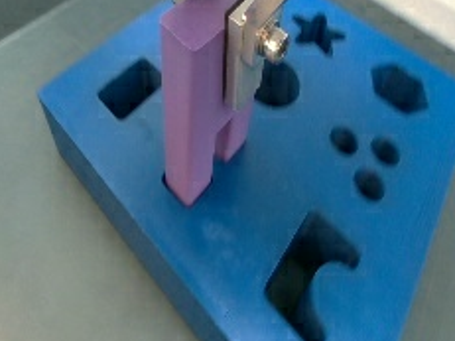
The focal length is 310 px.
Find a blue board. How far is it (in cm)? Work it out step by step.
Location: (302, 259)
Edges: (155, 279), (433, 69)
Span in the image = sqrt((433 - 155)^2 + (279 - 69)^2) = 348 px
Real span ≈ 24.0 cm
Distance = focal length * real span / span in the image = 310 * 24.0 / 348 = 21.4 cm
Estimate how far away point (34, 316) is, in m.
0.185
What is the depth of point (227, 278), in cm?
15.2
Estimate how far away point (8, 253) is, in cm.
20.3
